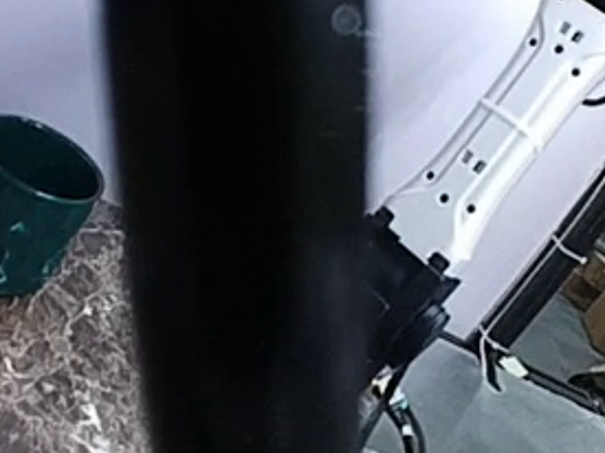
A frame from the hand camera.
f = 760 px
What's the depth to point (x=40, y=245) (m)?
Close to 0.430 meters.
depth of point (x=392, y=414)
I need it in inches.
That's 22.5 inches.
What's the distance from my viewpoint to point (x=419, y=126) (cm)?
About 70.4 centimeters from the camera.
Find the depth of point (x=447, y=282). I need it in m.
The camera is 0.466 meters from point (x=447, y=282).
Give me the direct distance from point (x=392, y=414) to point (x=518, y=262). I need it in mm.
Just about 283 millimeters.
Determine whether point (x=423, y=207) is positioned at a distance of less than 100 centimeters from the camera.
Yes
